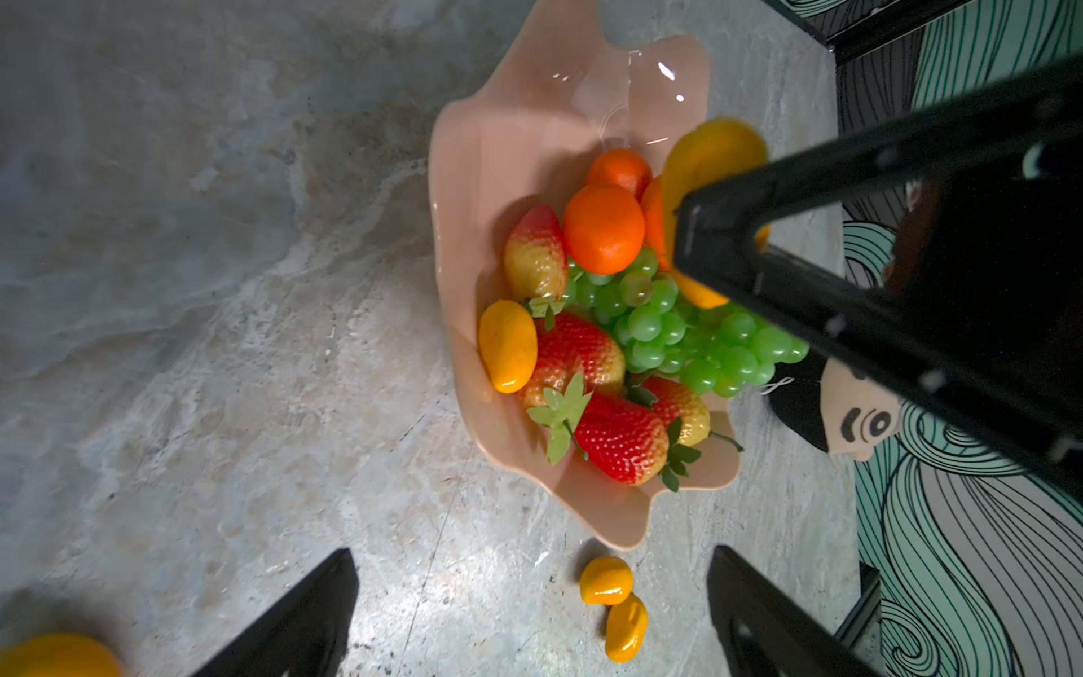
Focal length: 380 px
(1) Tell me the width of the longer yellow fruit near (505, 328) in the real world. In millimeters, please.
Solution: 25 millimetres.
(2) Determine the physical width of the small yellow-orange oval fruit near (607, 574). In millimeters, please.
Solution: 35 millimetres.
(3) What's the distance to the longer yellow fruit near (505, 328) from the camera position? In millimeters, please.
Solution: 164 millimetres.
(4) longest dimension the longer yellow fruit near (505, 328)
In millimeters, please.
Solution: 38 millimetres.
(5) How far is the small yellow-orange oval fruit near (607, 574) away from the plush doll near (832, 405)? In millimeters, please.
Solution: 254 millimetres.
